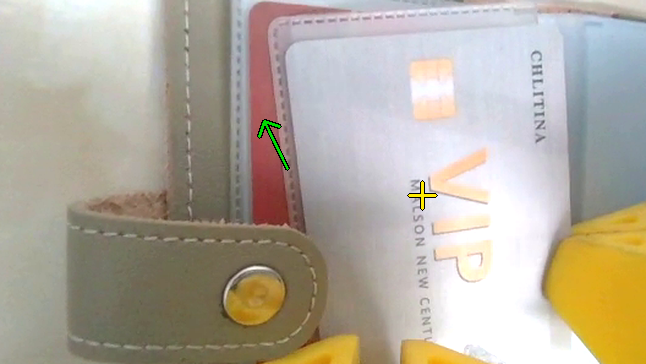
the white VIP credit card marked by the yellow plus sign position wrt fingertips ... 0.8 cm to the right, then 2.8 cm up, then 1.6 cm forward
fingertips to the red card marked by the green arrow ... 5.1 cm
